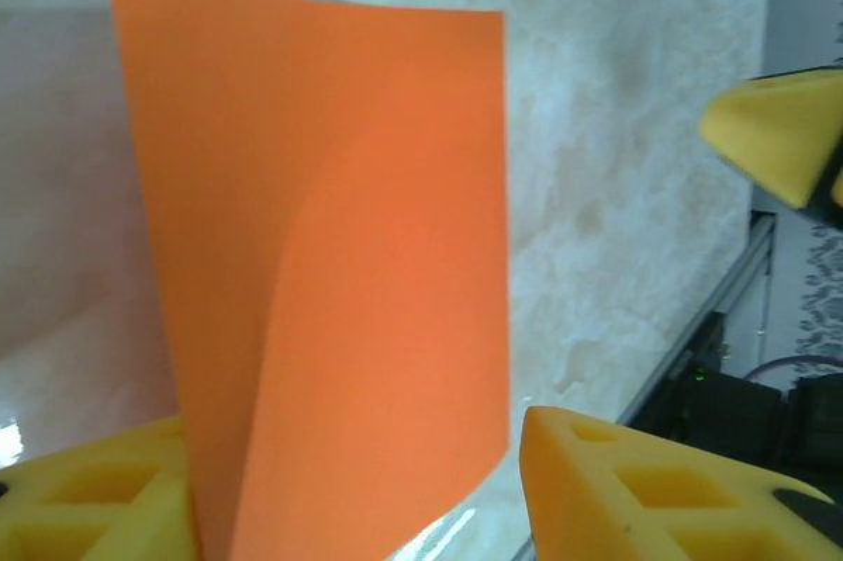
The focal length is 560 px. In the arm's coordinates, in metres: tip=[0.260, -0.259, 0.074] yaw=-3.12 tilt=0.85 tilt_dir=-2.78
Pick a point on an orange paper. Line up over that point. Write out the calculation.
Orange paper: pixel (322, 142)
Going straight down, the gripper lands at: (200, 331)
Error right in the picture ≈ 0.036 m
Error up in the picture ≈ 0.045 m
Picture right, in the arm's axes = (cos(yaw), sin(yaw)) = (cos(-3.12), sin(-3.12)) = (-1.000, -0.022)
Picture up, in the arm's axes = (-sin(yaw), cos(yaw)) = (0.022, -1.000)
Move = error right × picture right + error up × picture up = 0.036 × (-1.000, -0.022) + 0.045 × (0.022, -1.000) = (-0.035, -0.046) m
Goal = tip + move = (0.260, -0.259) + (-0.035, -0.046) = (0.225, -0.305) m
Length of the move = √((-0.035)² + (-0.046)²) = 0.058 m
Lined up before the move (within 0.02 m)? 0.058 ≥ 0.02, so no
